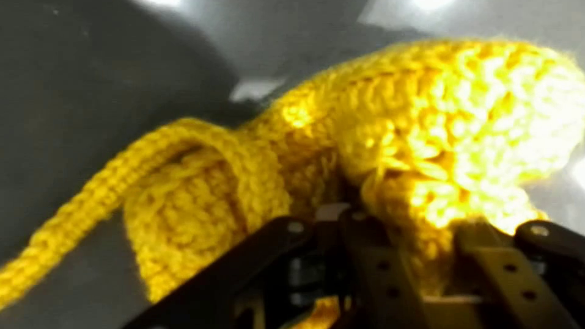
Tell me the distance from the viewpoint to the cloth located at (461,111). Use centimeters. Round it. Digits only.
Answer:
12
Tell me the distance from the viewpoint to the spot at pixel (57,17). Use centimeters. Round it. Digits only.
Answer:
16
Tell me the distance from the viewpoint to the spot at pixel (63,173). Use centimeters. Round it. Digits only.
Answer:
16
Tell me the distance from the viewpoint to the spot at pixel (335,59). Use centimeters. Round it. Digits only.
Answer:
18
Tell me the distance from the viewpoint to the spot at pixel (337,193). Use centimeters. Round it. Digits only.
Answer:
15
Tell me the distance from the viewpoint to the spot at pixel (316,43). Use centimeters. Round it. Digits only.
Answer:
18
